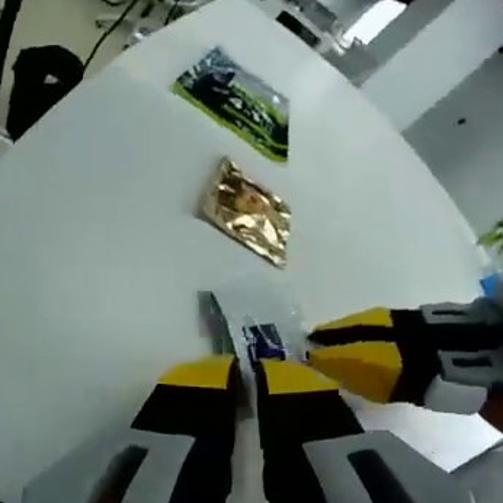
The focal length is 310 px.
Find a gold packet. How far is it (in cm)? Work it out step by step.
Location: (240, 207)
Opposite edges: (209, 183), (287, 241)
Apparent size = √((287 - 209)² + (241 - 183)²) = 97 px
Real size ≈ 6.5 cm
Depth = focal length · real size / apparent size = 310 · 6.5 / 97 = 20.8 cm
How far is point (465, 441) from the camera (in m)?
0.226
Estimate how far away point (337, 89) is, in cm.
73.5
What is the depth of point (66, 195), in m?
0.122
